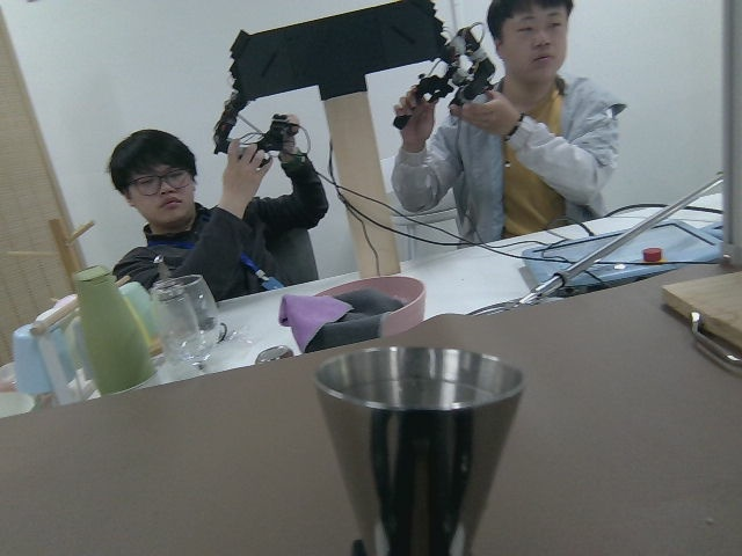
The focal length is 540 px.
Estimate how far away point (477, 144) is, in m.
1.433
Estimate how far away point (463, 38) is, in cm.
114.1
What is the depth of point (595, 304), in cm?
57.3
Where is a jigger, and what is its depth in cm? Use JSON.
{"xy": [419, 417], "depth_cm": 13.0}
